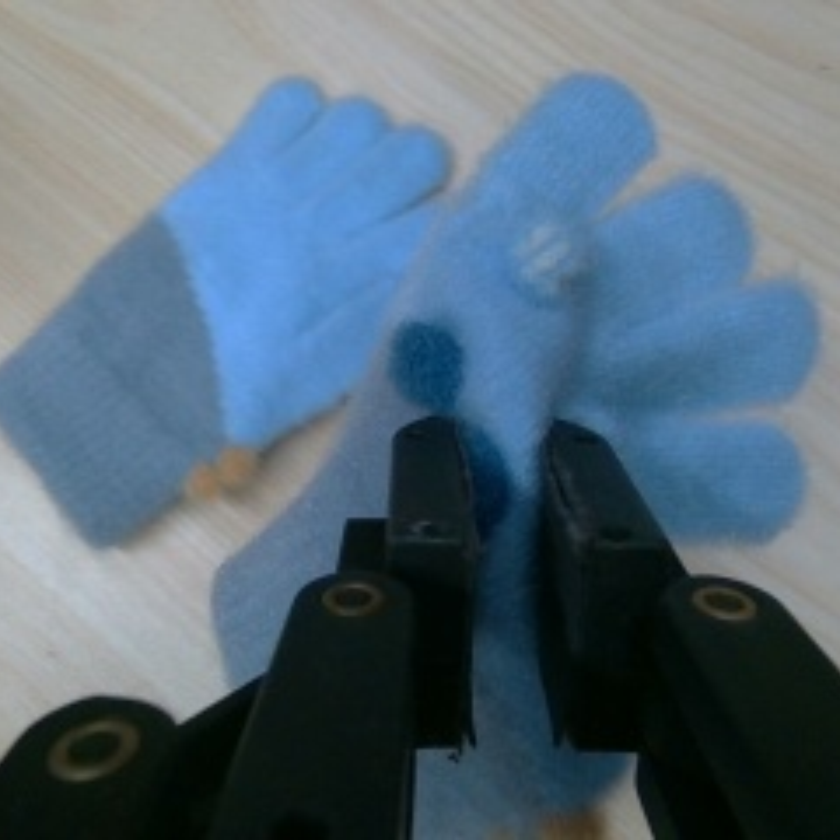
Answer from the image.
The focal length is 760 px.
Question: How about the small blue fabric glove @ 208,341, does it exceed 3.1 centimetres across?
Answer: yes

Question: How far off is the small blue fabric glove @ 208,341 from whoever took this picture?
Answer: 19.2 centimetres

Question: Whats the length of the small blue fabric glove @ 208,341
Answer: 13.4 centimetres

